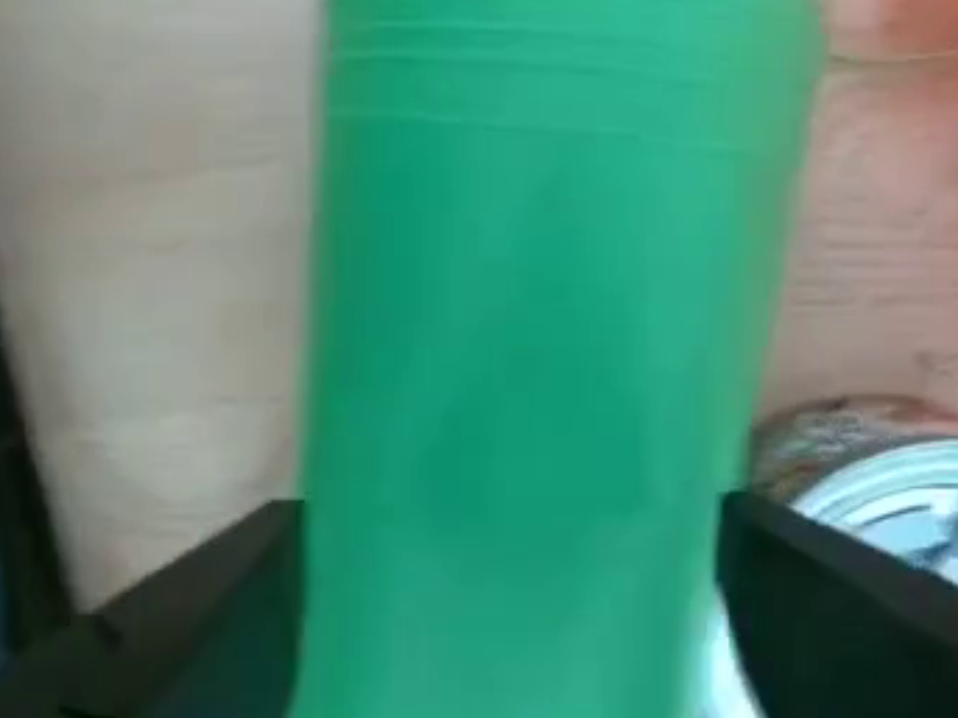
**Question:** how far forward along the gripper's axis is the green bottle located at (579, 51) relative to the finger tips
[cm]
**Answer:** It's 1.2 cm.

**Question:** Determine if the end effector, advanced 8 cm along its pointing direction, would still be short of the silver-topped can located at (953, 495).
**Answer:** no

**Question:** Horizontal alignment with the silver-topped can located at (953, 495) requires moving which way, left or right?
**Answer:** Right, I think.

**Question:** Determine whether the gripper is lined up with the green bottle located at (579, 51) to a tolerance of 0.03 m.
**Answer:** no

